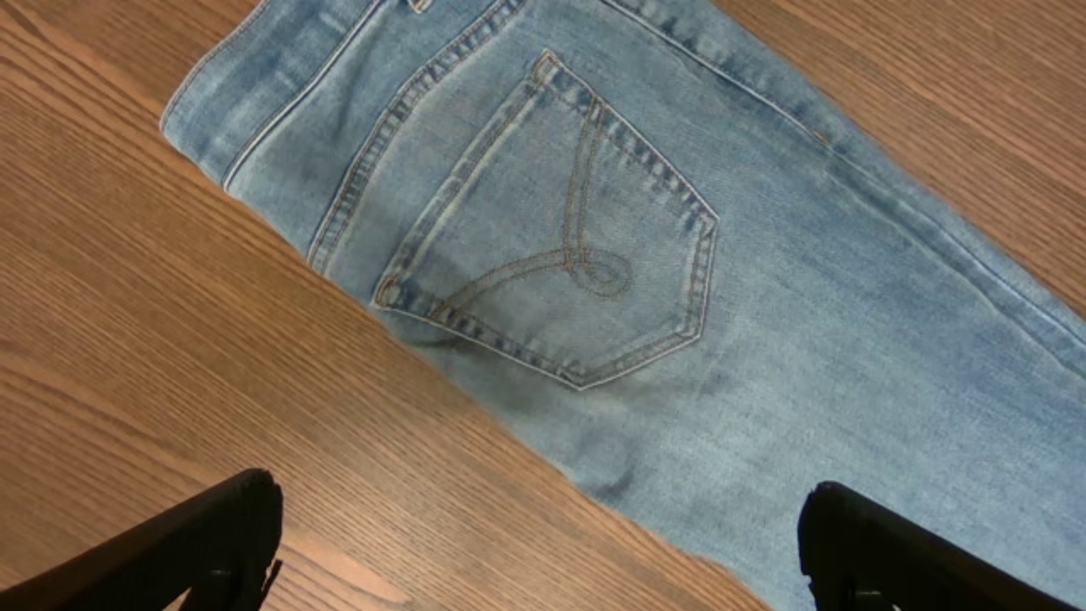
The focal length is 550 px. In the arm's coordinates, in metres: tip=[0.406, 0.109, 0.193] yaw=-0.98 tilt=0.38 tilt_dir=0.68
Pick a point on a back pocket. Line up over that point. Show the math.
Back pocket: pixel (560, 221)
Going straight down, the gripper lands at: (556, 342)
Gap right in the image ≈ 0.001 m
Gap up in the image ≈ 0.063 m
Image right, in the arm's axes = (cos(yaw), sin(yaw)) = (cos(-0.98), sin(-0.98)) = (0.557, -0.830)
Image up, in the arm's axes = (-sin(yaw), cos(yaw)) = (0.830, 0.557)
Move = gap right × image right + gap up × image up = 0.001 × (0.557, -0.830) + 0.063 × (0.830, 0.557) = (0.053, 0.034) m
Target = tip + move = (0.406, 0.109) + (0.053, 0.034) = (0.459, 0.143) m
Distance to move = √(0.053² + 0.034²) = 0.063 m
Already lined up (within 0.02 m)? 0.063 ≥ 0.02, so no
